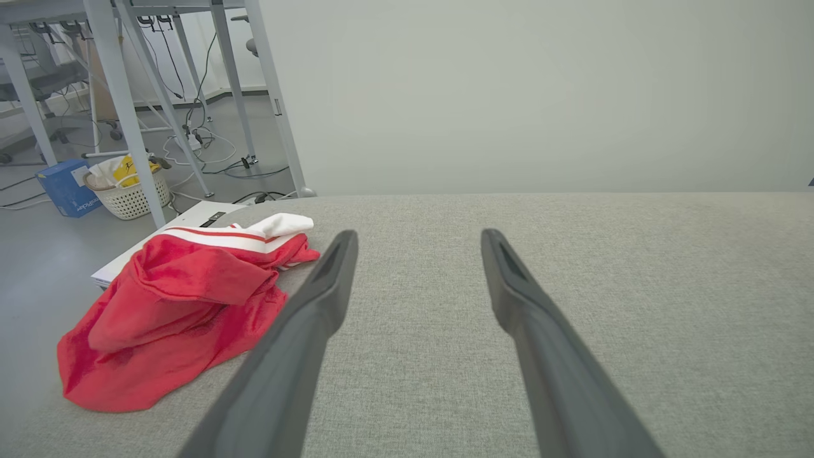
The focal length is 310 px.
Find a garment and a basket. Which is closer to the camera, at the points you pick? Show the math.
Garment: pixel (177, 312), depth: about 22.0 cm
Basket: pixel (127, 193), depth: about 112.9 cm
Depths: 22.0 < 112.9
Closer: garment
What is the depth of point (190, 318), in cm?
23.3
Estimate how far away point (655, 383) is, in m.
0.21
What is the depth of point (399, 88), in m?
0.60
